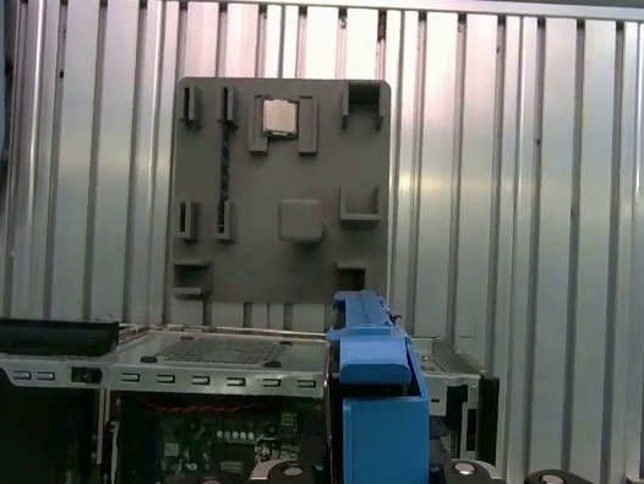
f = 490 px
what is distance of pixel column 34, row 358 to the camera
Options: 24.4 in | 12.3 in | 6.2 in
12.3 in
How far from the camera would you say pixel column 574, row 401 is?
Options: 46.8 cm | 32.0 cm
46.8 cm
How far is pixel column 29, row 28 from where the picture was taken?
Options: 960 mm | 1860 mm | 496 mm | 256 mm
496 mm
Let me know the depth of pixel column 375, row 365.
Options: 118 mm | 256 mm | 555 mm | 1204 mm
118 mm
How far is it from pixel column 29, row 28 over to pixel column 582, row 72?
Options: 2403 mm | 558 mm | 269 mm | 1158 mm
558 mm
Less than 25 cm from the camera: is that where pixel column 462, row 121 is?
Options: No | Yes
No
